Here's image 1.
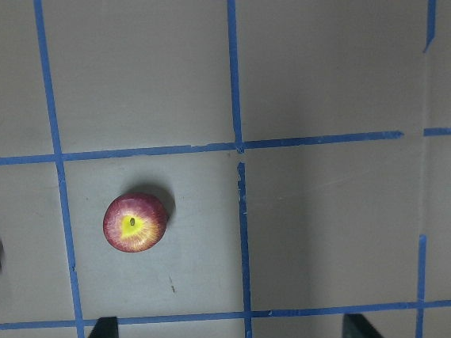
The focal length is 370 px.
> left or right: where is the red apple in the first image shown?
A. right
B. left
B. left
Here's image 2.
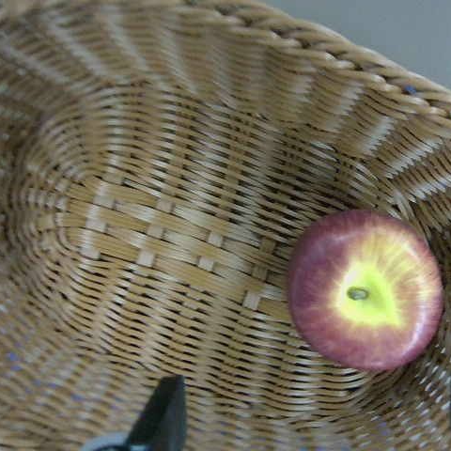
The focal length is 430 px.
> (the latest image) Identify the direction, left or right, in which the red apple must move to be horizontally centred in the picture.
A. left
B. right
A. left
